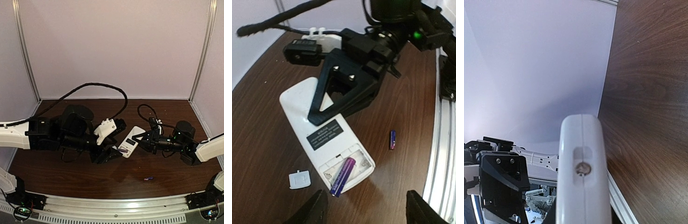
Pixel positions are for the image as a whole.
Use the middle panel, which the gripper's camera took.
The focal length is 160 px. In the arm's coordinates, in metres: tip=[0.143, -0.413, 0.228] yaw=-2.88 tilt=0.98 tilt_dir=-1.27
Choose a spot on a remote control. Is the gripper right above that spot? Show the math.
Remote control: pixel (326, 135)
Going straight down, the gripper lands at: (372, 202)
Offset right in the picture ≈ -0.043 m
Offset up in the picture ≈ 0.062 m
Picture right, in the arm's axes = (cos(yaw), sin(yaw)) = (cos(-2.88), sin(-2.88)) = (-0.966, -0.259)
Picture up, in the arm's axes = (-sin(yaw), cos(yaw)) = (0.259, -0.966)
Move = offset right × picture right + offset up × picture up = -0.043 × (-0.966, -0.259) + 0.062 × (0.259, -0.966) = (0.058, -0.049) m
Target = tip + move = (0.143, -0.413) + (0.058, -0.049) = (0.201, -0.462) m
Distance to move = √(0.058² + (-0.049)²) = 0.076 m
Lined up (within 0.02 m)? 0.076 ≥ 0.02, so no
